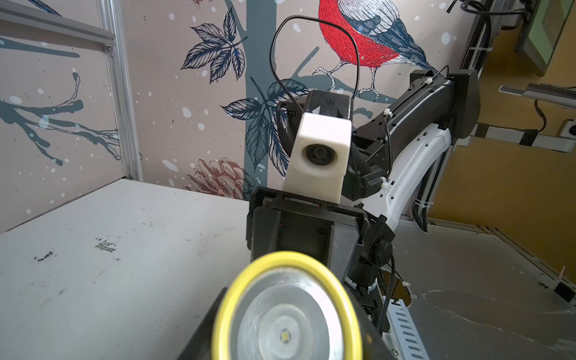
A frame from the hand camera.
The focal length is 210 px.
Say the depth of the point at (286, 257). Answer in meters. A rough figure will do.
0.07 meters
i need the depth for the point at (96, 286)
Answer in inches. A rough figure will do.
14 inches
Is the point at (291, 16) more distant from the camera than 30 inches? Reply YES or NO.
NO
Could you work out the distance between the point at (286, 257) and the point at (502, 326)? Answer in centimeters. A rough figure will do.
56 centimeters
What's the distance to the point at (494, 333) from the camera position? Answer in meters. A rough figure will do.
0.38 meters
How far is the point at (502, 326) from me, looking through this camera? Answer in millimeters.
398 millimeters
